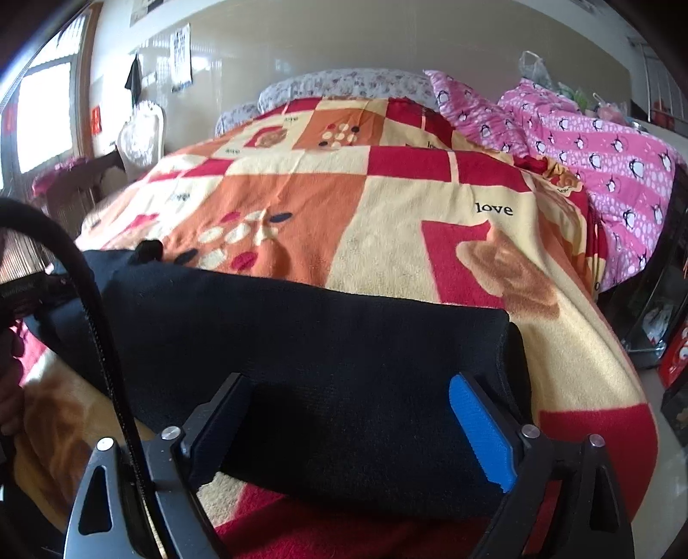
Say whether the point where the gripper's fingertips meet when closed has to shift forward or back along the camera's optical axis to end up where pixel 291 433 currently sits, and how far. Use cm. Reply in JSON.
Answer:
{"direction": "back", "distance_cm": 3.2}

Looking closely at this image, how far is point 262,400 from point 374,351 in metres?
0.06

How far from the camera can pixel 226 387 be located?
3.64 inches

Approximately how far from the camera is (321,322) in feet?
0.45

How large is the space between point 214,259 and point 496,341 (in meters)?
0.24

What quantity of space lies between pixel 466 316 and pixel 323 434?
0.09 metres

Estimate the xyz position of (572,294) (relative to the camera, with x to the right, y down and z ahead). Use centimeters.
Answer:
(20.2, -0.9, 17.2)

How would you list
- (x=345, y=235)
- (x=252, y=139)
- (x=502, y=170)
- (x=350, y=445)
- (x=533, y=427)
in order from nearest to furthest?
(x=533, y=427)
(x=350, y=445)
(x=345, y=235)
(x=502, y=170)
(x=252, y=139)

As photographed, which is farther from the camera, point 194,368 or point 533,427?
point 194,368

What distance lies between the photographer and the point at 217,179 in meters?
0.39

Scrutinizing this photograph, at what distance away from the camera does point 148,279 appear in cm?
17.1

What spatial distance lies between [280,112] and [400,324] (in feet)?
3.48

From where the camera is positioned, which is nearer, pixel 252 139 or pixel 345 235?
pixel 345 235

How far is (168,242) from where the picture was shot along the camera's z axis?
273 mm

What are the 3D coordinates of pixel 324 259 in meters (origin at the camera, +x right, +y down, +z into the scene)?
(-0.018, -0.038, 0.220)

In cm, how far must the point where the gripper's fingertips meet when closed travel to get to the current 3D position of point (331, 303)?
4.2

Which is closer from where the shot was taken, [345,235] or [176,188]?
[345,235]

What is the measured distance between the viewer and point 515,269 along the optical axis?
203mm

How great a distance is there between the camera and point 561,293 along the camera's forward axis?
6.34 inches

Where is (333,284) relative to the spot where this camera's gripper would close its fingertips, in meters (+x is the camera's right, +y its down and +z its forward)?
(-0.010, -0.052, 0.064)

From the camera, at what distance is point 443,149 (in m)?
0.36

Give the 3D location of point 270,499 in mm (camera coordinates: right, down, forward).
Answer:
(-31, 81, 86)

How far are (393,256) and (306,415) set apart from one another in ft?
0.52

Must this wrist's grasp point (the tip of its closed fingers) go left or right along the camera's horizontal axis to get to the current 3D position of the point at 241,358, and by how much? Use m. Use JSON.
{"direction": "left", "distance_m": 0.054}

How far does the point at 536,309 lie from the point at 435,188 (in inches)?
9.43

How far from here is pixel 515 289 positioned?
0.18 metres

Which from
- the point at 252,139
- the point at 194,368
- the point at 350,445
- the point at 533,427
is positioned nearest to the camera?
the point at 533,427
